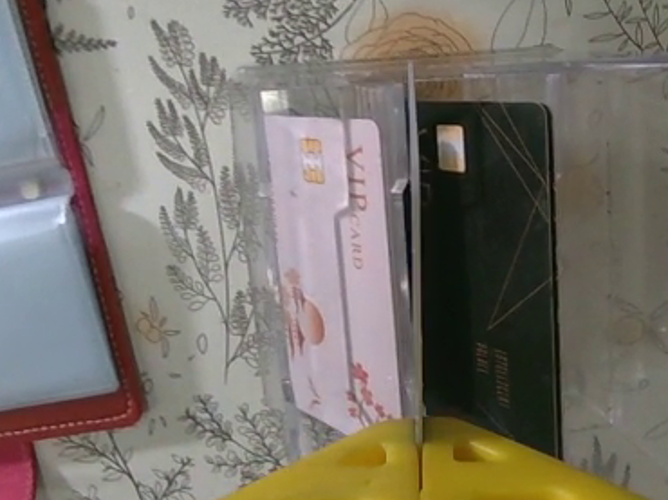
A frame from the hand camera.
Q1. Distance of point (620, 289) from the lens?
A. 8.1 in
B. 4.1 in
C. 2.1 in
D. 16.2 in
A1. A

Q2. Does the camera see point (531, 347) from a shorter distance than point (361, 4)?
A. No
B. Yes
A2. B

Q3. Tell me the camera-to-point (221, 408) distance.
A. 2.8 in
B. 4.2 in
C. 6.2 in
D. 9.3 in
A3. D

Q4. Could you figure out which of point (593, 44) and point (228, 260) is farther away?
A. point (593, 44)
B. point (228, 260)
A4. B

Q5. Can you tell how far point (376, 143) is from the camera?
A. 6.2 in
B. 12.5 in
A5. A

